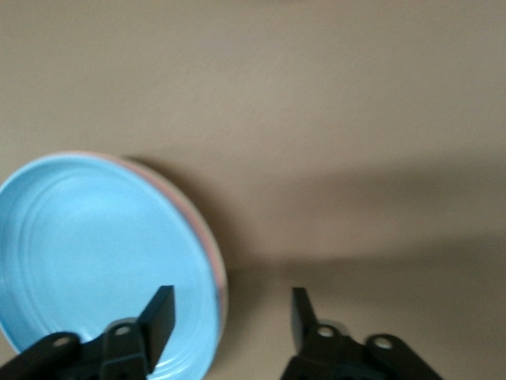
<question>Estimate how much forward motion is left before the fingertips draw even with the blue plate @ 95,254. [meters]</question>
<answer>0.086 meters</answer>
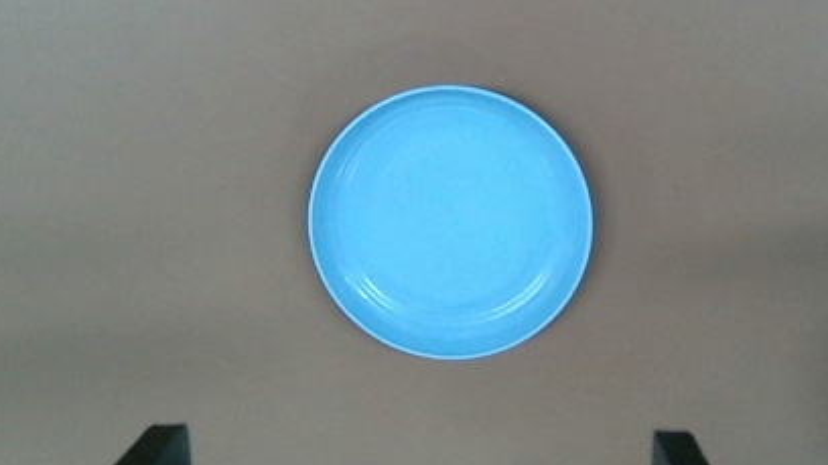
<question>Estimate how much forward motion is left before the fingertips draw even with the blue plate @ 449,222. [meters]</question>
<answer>0.401 meters</answer>
